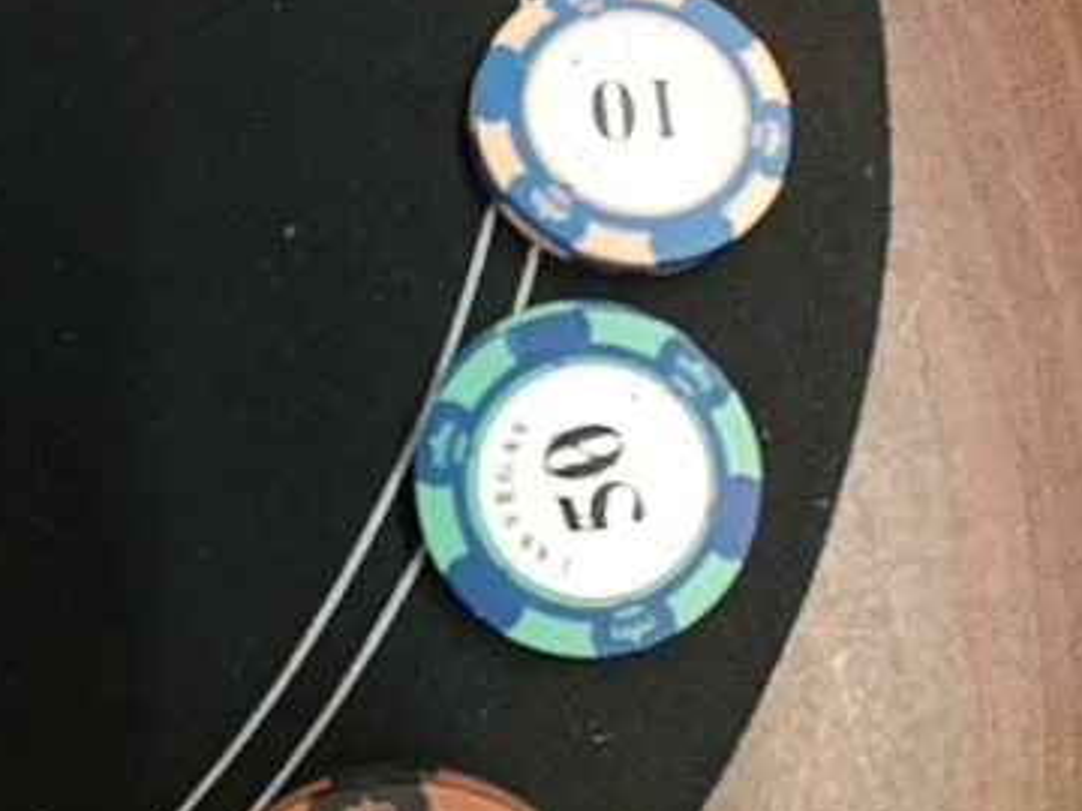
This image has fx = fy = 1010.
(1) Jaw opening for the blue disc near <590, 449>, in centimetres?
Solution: 4
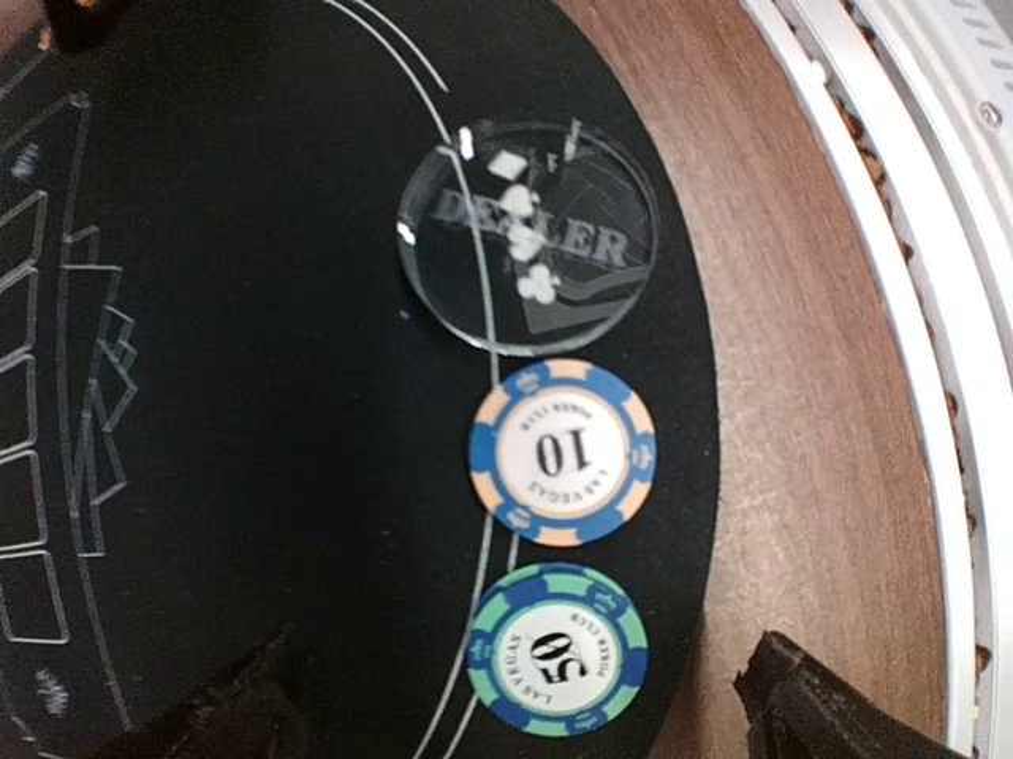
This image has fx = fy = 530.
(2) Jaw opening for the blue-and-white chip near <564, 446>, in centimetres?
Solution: 4
